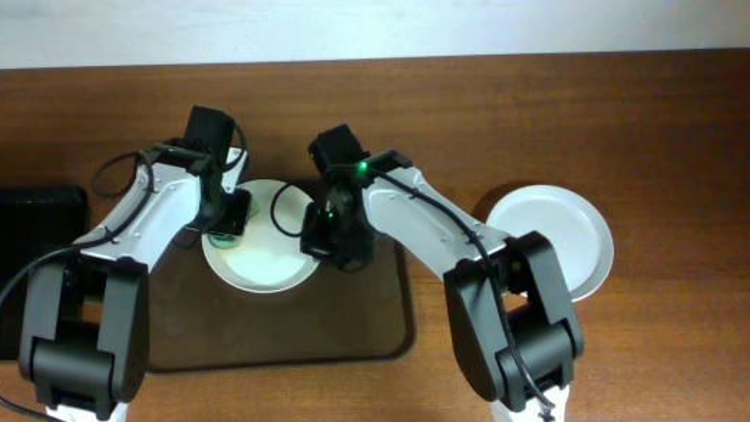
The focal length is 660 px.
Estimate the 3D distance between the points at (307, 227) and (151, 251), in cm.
31.9
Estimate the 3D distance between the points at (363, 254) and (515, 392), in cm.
35.6
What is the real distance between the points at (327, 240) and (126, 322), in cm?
39.4
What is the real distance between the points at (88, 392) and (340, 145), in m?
0.413
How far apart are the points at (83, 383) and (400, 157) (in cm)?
40.0
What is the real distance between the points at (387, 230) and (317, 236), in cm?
19.3
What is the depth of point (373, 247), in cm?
88.6
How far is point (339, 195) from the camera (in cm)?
72.1
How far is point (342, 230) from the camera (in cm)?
82.5
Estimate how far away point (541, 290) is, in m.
0.544
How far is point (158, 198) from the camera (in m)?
0.629
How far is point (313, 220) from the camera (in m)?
0.878
